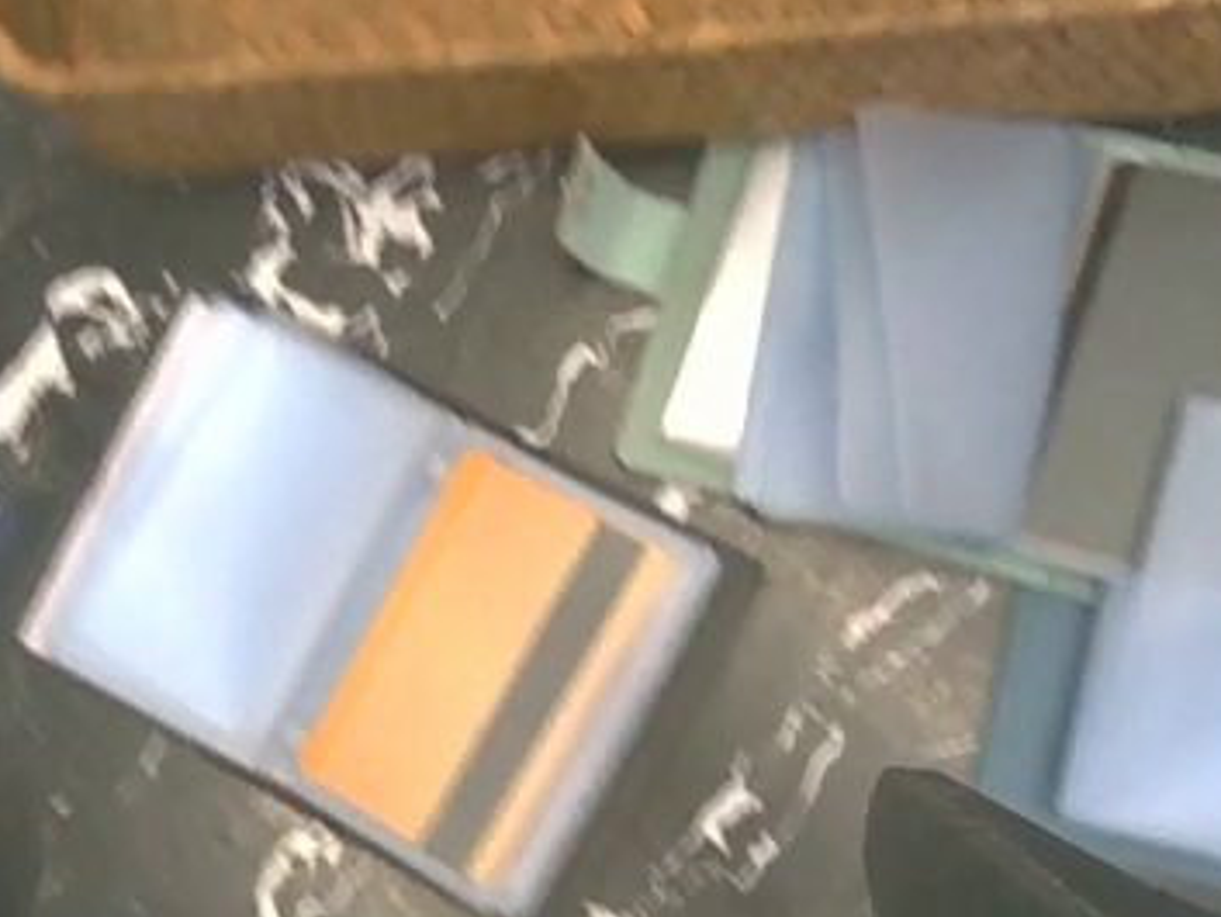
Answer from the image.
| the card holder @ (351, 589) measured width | 3.8 inches |
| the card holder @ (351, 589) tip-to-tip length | 5.6 inches |
